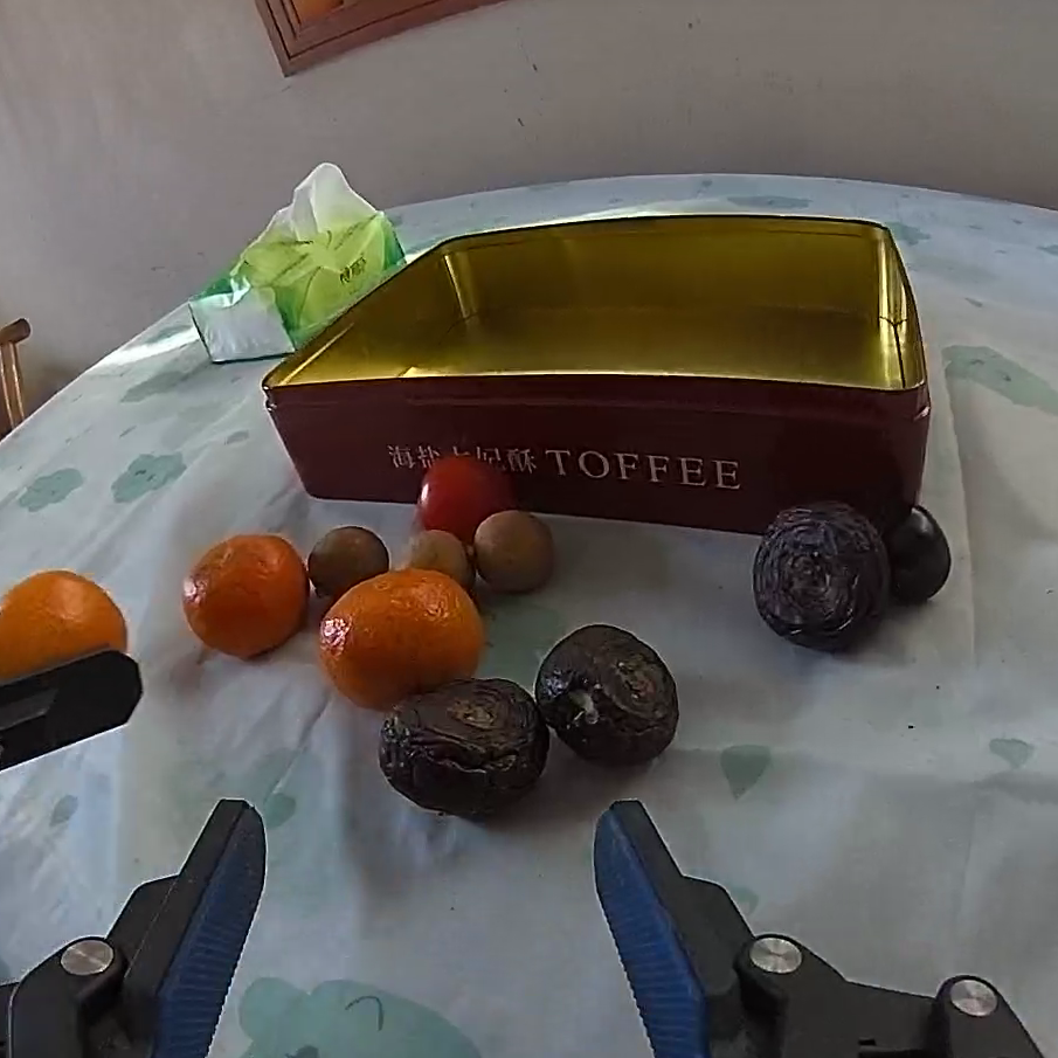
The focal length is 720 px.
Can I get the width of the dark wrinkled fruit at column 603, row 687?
3.4 cm
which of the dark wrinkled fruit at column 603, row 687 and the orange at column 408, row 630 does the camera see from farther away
The orange
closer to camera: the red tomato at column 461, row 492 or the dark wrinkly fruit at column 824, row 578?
The dark wrinkly fruit
